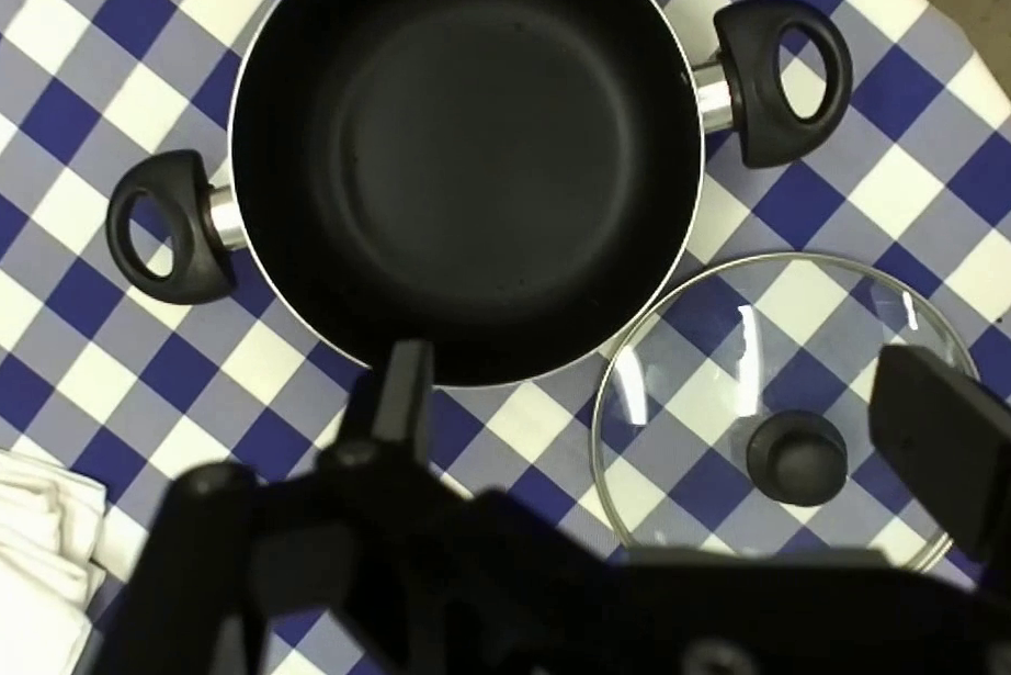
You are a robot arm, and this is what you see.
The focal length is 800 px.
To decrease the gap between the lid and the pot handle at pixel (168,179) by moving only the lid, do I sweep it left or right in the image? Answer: left
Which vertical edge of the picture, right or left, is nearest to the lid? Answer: right
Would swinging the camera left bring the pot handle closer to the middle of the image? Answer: yes
